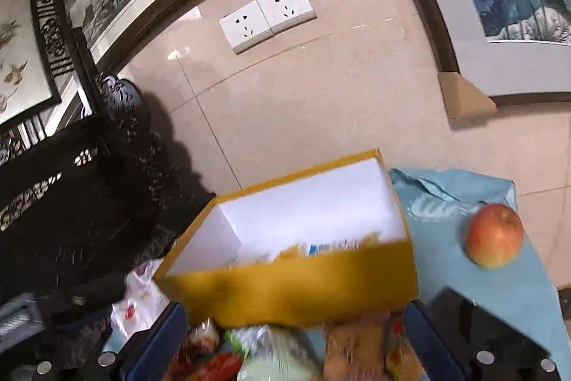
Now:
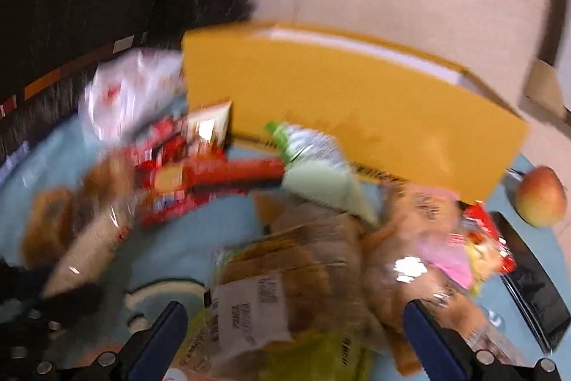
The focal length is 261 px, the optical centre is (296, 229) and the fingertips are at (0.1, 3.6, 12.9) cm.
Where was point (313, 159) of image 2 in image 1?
[255, 356]
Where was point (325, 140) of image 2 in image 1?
[263, 332]
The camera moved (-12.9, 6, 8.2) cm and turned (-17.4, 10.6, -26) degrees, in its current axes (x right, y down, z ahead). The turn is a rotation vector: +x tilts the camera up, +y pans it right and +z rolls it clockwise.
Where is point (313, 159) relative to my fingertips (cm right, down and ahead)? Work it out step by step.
Match in image 1: (255, 356)
Lens distortion: too large to triangulate
Depth by eye ≈ 15.8 cm
Right of the camera = (x - centre x) × depth / focal length = (313 - 296) × 15.8 / 261 = 1.0 cm
Down from the camera = (y - centre y) × depth / focal length = (159 - 229) × 15.8 / 261 = -4.2 cm
Offset = (right, down, depth) - fingertips = (1.0, -4.2, 15.8) - (0.1, 3.6, 12.9) = (0.9, -7.8, 2.9) cm
Between the fingers? no
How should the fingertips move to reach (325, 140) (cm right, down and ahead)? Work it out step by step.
Match in image 1: (263, 332)
Lens distortion: small
Without the rotation = (263, 332) rotated by (17.4, -10.6, 26) degrees = (192, 218)
Parallax in x = 192 - 325 = -133 px
Pixels from centre = 192 - 296 = -104 px
Depth = (focal length × move right - pixels from centre × move ahead) / parallax = (261 × (-12.9) - (-104) × 8.2) / (-133) = (-3366.9 - (-852.8)) / (-133) = -2514.1 / (-133) = 18.9 cm
Right of the camera ≈ 2.2 cm
Down from the camera ≈ -6.8 cm
Offset = (right, down, depth) - fingertips = (2.2, -6.8, 18.9) - (0.1, 3.6, 12.9) = (2.1, -10.4, 6.0) cm
Between the fingers? no
